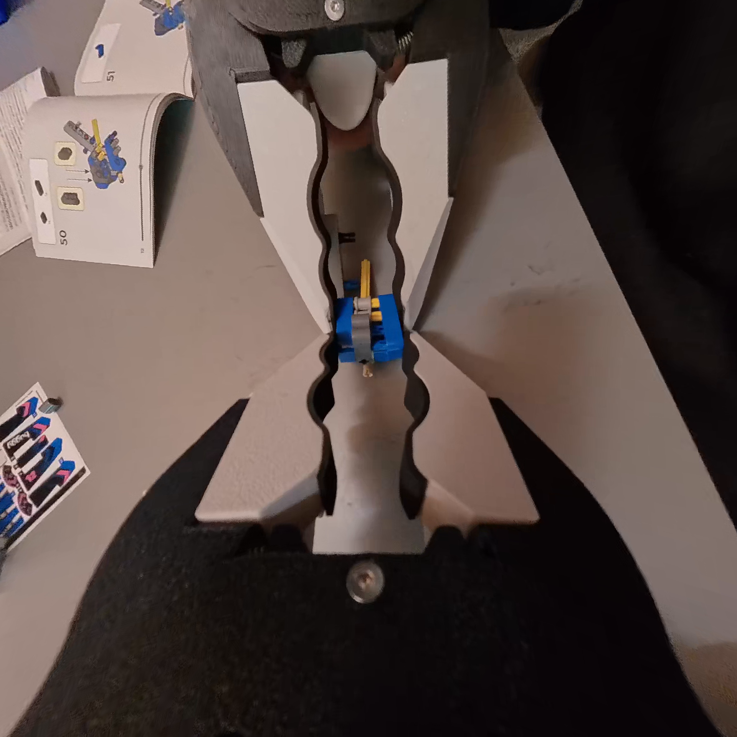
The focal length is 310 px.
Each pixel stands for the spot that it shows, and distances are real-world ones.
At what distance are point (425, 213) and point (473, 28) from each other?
5.4cm

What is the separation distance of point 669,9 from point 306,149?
0.600 feet

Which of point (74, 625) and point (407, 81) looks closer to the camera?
point (74, 625)

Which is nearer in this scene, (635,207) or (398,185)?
(398,185)

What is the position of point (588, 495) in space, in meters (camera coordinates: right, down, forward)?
(0.048, 0.028, 0.067)

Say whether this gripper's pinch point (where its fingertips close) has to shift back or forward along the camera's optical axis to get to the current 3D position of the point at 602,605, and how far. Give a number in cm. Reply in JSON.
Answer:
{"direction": "back", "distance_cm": 10.2}

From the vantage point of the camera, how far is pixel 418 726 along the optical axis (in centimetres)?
3.7

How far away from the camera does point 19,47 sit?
0.264 metres

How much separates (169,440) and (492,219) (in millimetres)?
228

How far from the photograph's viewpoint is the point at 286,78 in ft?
0.379

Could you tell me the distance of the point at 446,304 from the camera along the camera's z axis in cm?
16.9

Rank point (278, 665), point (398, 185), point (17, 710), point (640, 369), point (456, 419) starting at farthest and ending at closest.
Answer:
1. point (17, 710)
2. point (640, 369)
3. point (398, 185)
4. point (456, 419)
5. point (278, 665)

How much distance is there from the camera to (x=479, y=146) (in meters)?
0.178

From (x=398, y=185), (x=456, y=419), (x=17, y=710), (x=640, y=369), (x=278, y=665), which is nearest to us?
(x=278, y=665)

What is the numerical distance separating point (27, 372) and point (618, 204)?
0.379 m

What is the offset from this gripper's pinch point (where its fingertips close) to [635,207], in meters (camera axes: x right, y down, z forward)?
(0.134, -0.066, 0.003)

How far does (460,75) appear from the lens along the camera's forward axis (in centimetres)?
10.3

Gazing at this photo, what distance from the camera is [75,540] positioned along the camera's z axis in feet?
0.622

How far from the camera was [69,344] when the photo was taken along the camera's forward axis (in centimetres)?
21.1

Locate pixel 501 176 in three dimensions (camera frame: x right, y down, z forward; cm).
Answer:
(7.5, -10.7, 17.3)

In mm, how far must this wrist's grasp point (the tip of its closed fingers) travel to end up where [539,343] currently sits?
87

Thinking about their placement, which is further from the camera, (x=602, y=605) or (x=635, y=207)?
(x=635, y=207)

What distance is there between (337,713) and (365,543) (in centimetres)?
13.1

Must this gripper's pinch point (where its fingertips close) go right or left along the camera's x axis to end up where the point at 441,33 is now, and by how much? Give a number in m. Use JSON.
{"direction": "right", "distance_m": 0.023}

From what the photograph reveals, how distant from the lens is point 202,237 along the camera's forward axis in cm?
20.4

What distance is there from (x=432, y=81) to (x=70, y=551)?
0.304 m

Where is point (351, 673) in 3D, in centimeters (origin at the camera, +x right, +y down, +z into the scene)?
(-0.2, 4.0, 4.1)
